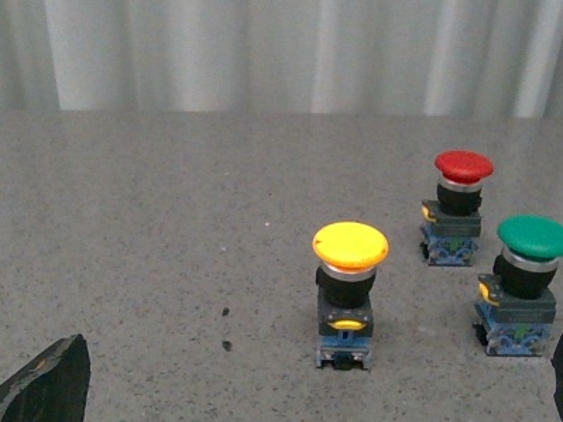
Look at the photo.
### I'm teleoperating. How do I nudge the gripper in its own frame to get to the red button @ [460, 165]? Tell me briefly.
Shift 12.4 cm right, 7.9 cm down and 26.4 cm forward.

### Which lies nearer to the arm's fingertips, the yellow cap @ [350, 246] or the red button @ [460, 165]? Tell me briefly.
The yellow cap is the nearer one.

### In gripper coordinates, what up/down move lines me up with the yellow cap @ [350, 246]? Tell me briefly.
Shift 8.2 cm down.

